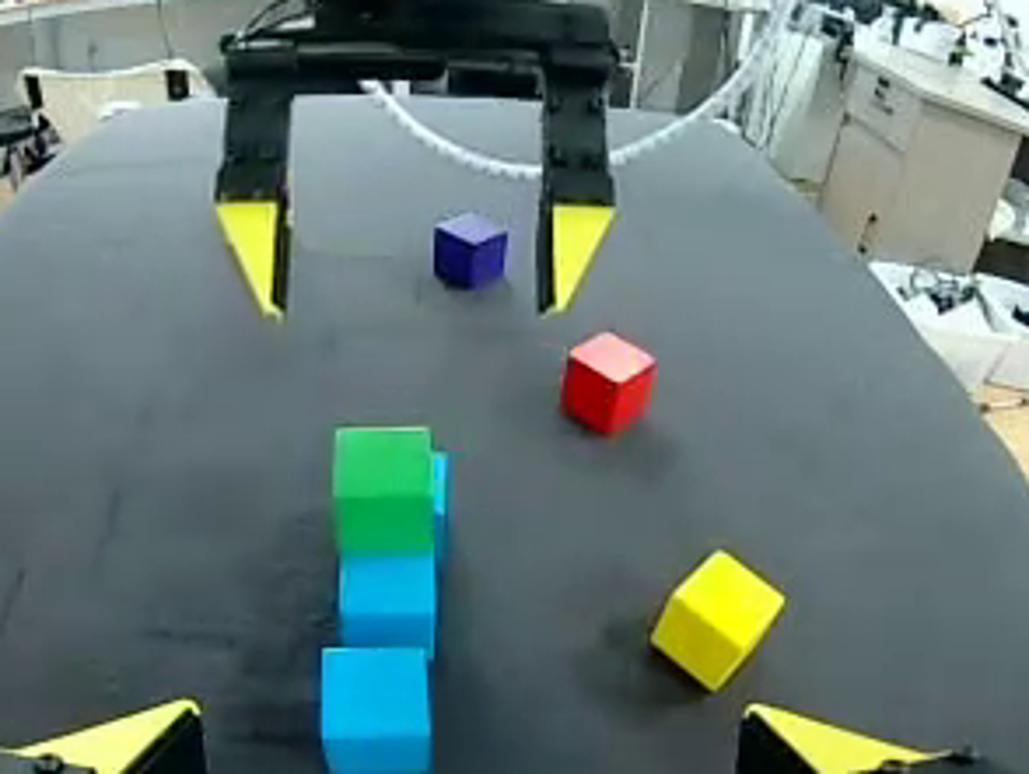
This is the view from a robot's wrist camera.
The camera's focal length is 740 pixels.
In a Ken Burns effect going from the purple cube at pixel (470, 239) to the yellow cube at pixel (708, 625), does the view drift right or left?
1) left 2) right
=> 2
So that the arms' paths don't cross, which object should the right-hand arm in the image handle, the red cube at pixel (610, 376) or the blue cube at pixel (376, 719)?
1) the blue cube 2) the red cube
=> 2
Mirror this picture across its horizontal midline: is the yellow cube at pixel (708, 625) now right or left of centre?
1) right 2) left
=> 1
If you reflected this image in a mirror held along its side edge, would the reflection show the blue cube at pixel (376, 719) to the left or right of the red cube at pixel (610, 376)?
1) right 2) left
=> 1
